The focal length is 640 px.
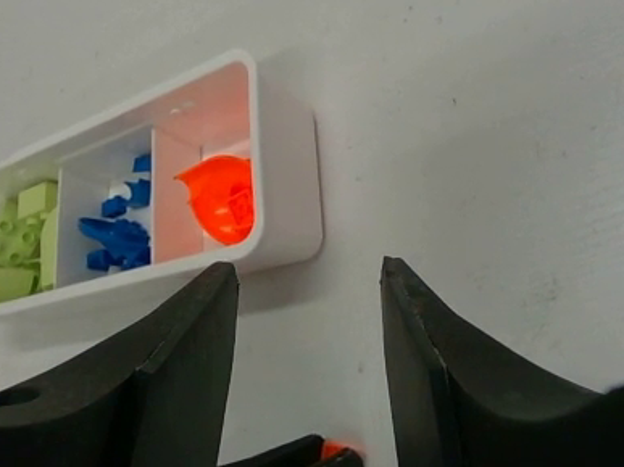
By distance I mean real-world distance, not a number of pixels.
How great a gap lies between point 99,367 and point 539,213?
211 mm

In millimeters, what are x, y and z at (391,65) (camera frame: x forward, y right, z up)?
(313, 40, 84)

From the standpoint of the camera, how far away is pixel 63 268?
0.385 m

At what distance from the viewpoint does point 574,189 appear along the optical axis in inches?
9.90

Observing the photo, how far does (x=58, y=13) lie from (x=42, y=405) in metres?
0.517

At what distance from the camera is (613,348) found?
0.770ft

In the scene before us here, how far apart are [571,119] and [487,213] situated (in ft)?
0.169

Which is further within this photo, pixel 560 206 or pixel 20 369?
pixel 20 369

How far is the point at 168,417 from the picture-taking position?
88 mm

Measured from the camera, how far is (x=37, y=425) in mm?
54

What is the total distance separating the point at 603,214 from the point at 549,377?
0.184 meters

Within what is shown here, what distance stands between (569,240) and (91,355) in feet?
0.675

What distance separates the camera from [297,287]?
325 millimetres

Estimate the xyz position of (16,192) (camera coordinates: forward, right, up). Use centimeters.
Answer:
(43.9, -20.2, 2.9)

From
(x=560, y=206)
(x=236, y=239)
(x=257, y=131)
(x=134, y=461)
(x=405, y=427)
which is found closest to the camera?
(x=134, y=461)

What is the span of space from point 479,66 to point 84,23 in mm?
336

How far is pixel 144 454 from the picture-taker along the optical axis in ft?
0.254

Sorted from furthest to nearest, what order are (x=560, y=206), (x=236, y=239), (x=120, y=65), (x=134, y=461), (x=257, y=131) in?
(x=120, y=65) > (x=236, y=239) > (x=257, y=131) > (x=560, y=206) > (x=134, y=461)

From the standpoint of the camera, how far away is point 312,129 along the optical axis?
32.9 cm

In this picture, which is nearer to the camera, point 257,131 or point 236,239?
point 257,131

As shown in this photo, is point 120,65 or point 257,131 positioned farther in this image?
point 120,65

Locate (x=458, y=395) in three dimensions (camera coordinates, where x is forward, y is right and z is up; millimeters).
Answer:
(72, 16, -18)

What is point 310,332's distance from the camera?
31.6cm
